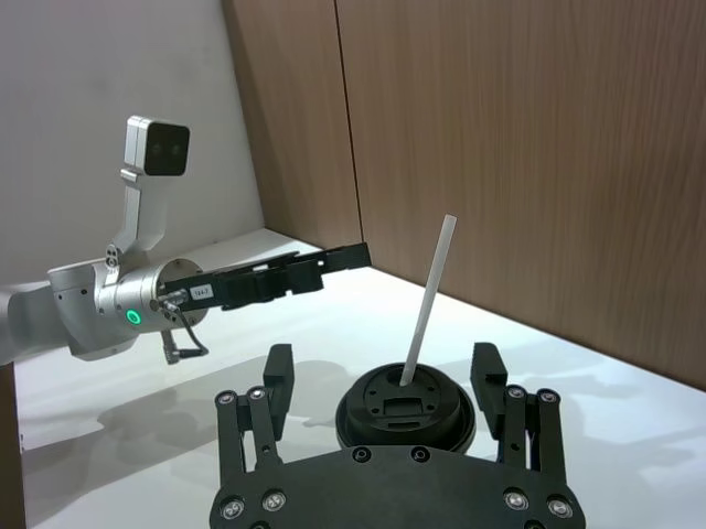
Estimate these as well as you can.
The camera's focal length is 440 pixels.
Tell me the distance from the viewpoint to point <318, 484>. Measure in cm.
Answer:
Roughly 11.2 centimeters
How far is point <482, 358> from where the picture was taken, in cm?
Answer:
Roughly 15.7 centimeters
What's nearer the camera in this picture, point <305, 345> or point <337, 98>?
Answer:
Point <305, 345>
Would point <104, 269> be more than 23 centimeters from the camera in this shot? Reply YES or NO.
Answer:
YES
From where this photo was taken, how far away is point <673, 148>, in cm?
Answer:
Roughly 34.8 centimeters
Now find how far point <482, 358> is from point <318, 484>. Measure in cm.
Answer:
Roughly 7.5 centimeters
